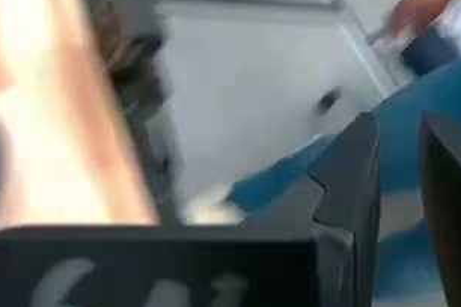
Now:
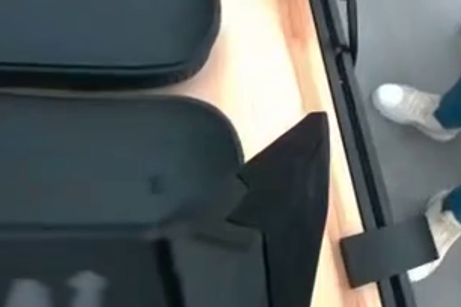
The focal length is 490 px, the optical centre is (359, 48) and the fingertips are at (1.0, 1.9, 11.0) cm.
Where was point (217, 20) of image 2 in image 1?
[0, 171]
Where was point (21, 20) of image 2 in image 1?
out of view
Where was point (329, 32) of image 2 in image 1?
[141, 151]
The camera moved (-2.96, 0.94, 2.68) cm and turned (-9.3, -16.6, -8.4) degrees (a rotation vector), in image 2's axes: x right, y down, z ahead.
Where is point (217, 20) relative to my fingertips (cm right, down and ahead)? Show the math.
Same point in image 1: (0, 171)
Lens distortion: small, but the shift is too small to rely on once the turn is undone
Depth ≈ 25.7 cm
Right of the camera = (x - centre x) · depth / focal length = (217 - 359) · 25.7 / 490 = -7.4 cm
Down from the camera = (y - centre y) · depth / focal length = (20 - 48) · 25.7 / 490 = -1.5 cm
Offset = (right, down, depth) - fingertips = (-7.4, -1.5, 25.7) - (1.0, 1.9, 11.0) = (-8.4, -3.4, 14.7) cm
Between the fingers? no
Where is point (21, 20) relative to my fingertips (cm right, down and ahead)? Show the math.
Same point in image 1: out of view, so can't triangulate
Depth ≈ 21.3 cm
Right of the camera ≈ -14.9 cm
Down from the camera ≈ -1.2 cm
Offset = (right, down, depth) - fingertips = (-14.9, -1.2, 21.3) - (1.0, 1.9, 11.0) = (-15.9, -3.1, 10.3) cm
Between the fingers? no
